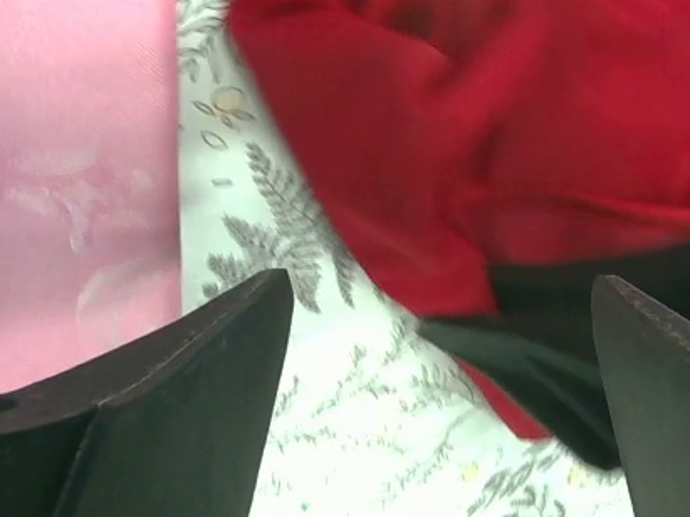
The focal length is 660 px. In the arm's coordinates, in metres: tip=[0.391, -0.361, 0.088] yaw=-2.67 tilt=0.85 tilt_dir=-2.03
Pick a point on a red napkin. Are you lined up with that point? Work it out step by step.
Red napkin: at (482, 14)
Spot straight below the gripper: (299, 207)
Gap right in the picture ≈ 0.067 m
Gap up in the picture ≈ 0.049 m
Picture right, in the arm's axes = (cos(yaw), sin(yaw)) = (cos(-2.67), sin(-2.67)) = (-0.891, -0.454)
Picture up, in the arm's axes = (-sin(yaw), cos(yaw)) = (0.454, -0.891)
Move = gap right · picture right + gap up · picture up = 0.067 · (-0.891, -0.454) + 0.049 · (0.454, -0.891) = (-0.037, -0.074) m
Target = tip + move = (0.391, -0.361) + (-0.037, -0.074) = (0.354, -0.435) m
Length of the move = √((-0.037)² + (-0.074)²) = 0.083 m
Lined up (within 0.02 m)? 0.083 ≥ 0.02, so no
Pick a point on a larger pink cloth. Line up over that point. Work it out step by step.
Larger pink cloth: at (49, 128)
Spot straight below the gripper: (299, 207)
Gap right in the picture ≈ -0.060 m
Gap up in the picture ≈ 0.037 m
Picture right, in the arm's axes = (cos(yaw), sin(yaw)) = (cos(-2.67), sin(-2.67)) = (-0.891, -0.454)
Picture up, in the arm's axes = (-sin(yaw), cos(yaw)) = (0.454, -0.891)
Move = gap right · picture right + gap up · picture up = -0.060 · (-0.891, -0.454) + 0.037 · (0.454, -0.891) = (0.070, -0.006) m
Target = tip + move = (0.391, -0.361) + (0.070, -0.006) = (0.461, -0.367) m
Length of the move = √(0.070² + (-0.006)²) = 0.070 m
Lined up before the move (within 0.02 m)? 0.070 ≥ 0.02, so no
